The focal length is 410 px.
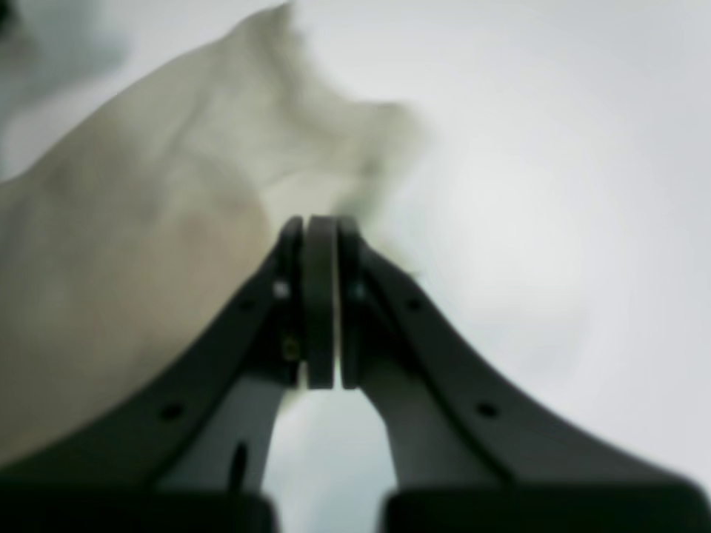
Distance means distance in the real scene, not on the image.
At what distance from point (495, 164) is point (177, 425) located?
8.56 inches

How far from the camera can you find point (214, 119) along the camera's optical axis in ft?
0.74

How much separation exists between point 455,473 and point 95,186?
9.08 inches

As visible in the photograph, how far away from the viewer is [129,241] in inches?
8.11

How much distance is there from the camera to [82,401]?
0.586ft

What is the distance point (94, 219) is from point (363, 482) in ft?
0.61

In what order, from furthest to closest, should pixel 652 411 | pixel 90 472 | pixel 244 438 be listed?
pixel 652 411 > pixel 244 438 > pixel 90 472

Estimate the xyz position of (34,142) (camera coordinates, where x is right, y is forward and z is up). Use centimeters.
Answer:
(-18.8, 22.5, 7.3)

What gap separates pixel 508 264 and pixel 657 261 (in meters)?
0.07

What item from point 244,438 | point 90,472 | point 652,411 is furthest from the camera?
point 652,411

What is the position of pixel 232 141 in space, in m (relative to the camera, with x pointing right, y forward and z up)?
(-0.069, 0.224, 0.070)

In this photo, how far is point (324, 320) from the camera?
0.296 feet

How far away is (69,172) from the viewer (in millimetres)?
214

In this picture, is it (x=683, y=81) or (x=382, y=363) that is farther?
(x=683, y=81)

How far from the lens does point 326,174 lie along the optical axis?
0.737ft

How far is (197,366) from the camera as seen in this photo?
0.07 meters

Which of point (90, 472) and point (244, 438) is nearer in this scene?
point (90, 472)

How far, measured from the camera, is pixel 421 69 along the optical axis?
251mm

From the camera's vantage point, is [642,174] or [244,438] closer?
[244,438]

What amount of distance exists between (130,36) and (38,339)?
0.646 feet

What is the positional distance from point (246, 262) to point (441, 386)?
6.41 inches

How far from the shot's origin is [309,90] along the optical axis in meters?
0.24

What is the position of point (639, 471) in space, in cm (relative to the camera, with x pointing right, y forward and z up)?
(3.3, 5.0, -2.4)
